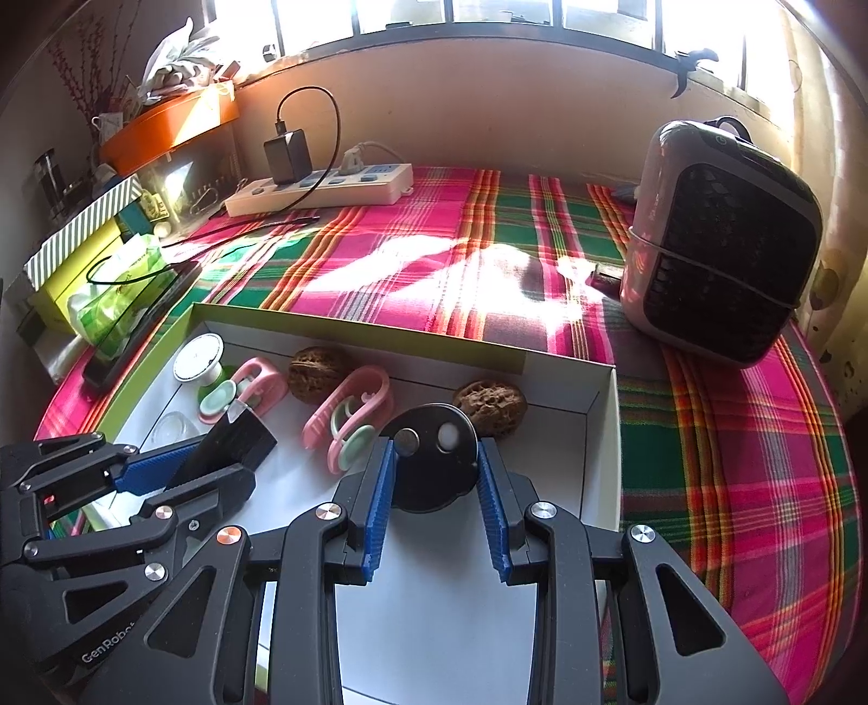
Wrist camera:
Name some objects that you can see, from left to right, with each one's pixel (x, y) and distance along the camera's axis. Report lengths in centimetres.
white round cap: [196, 359]; 14.2 cm
pink plastic clip: [258, 384]; 14.4 cm
black power adapter: [288, 155]; 31.2 cm
brown walnut: [314, 373]; 14.4 cm
pink plastic clip: [366, 396]; 13.9 cm
white power strip: [384, 184]; 30.0 cm
white cardboard box: [435, 623]; 9.3 cm
brown walnut: [496, 409]; 12.1 cm

